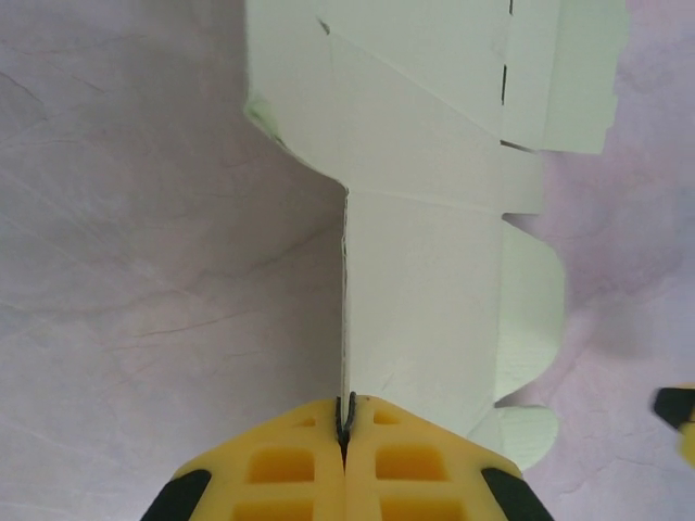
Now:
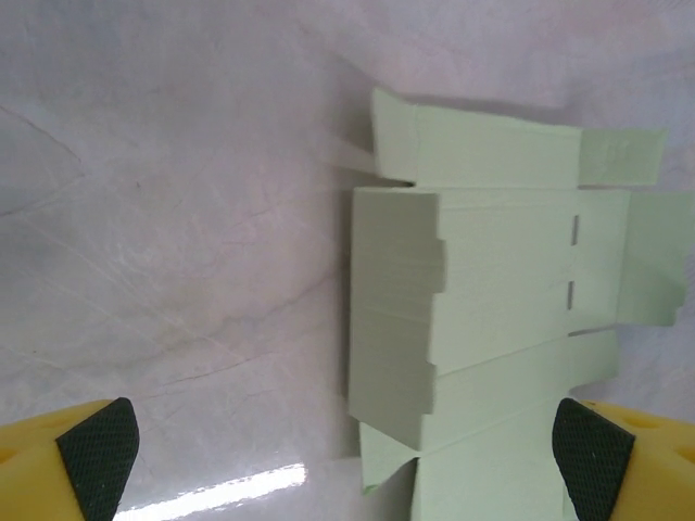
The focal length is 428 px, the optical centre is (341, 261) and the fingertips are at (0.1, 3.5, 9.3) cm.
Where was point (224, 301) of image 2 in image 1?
[199, 253]
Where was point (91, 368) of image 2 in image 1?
[57, 313]
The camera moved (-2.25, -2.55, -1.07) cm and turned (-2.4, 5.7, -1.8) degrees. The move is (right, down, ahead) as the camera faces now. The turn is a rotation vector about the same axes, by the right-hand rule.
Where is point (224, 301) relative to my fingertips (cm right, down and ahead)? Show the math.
Match in image 1: (199, 253)
Lens distortion: small
Without the rotation = (199, 253) rotated by (2.4, -5.7, 1.8) degrees = (150, 229)
Parallax in x = 150 - 224 = -74 px
Pixels from centre = 150 - 341 = -191 px
Depth = (focal length · move right - pixels from centre · move ahead) / parallax = (428 · (-2.25) - (-191) · (-1.07)) / (-74) = (-963 - 204.37) / (-74) = -1167.37 / (-74) = 15.8 cm
Right of the camera = (x - centre x) · depth / focal length = (224 - 341) · 15.8 / 428 = -4.3 cm
Down from the camera = (y - centre y) · depth / focal length = (301 - 261) · 15.8 / 428 = 1.5 cm
From the fingertips = (right, down, depth) - fingertips = (-4.3, 1.5, 15.8) - (0.1, 3.5, 9.3) = (-4.4, -2.0, 6.5) cm
Between the fingers? no
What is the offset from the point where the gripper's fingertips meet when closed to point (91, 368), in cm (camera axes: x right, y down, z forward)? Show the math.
Match in image 1: (57, 313)
Lens distortion: small
Without the rotation = (57, 313) rotated by (2.4, -5.7, 1.8) degrees = (-9, 288)
Parallax in x = -9 - 91 = -100 px
Pixels from centre = -9 - 341 = -350 px
Depth = (focal length · move right - pixels from centre · move ahead) / parallax = (428 · (-2.25) - (-350) · (-1.07)) / (-100) = (-963 - 374.5) / (-100) = -1337.5 / (-100) = 13.4 cm
Right of the camera = (x - centre x) · depth / focal length = (91 - 341) · 13.4 / 428 = -7.8 cm
Down from the camera = (y - centre y) · depth / focal length = (368 - 261) · 13.4 / 428 = 3.4 cm
From the fingertips = (right, down, depth) - fingertips = (-7.8, 3.4, 13.4) - (0.1, 3.5, 9.3) = (-7.9, -0.1, 4.1) cm
Between the fingers? no
